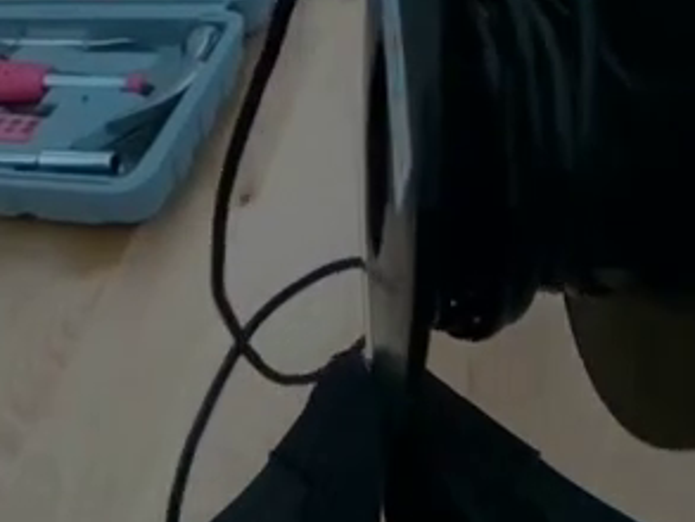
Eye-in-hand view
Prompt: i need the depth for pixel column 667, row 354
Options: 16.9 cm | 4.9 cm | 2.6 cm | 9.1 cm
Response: 9.1 cm

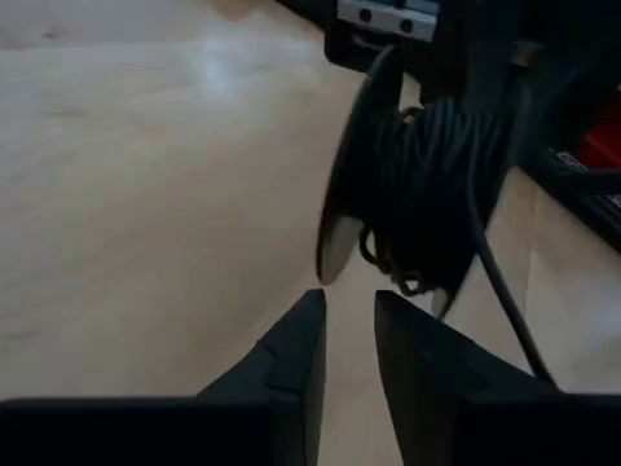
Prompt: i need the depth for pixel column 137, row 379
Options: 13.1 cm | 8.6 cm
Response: 13.1 cm

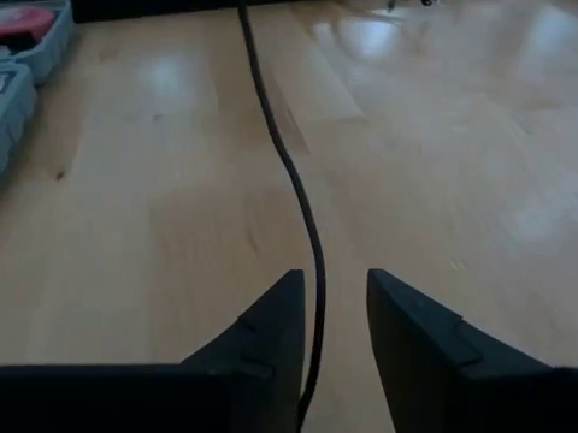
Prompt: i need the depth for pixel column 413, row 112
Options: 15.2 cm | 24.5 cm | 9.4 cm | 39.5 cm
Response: 24.5 cm

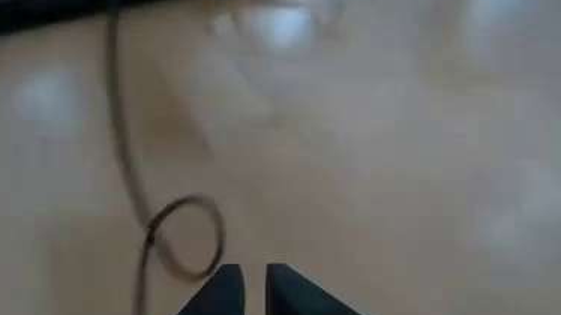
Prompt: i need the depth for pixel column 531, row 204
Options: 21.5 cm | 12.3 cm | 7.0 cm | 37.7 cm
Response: 21.5 cm

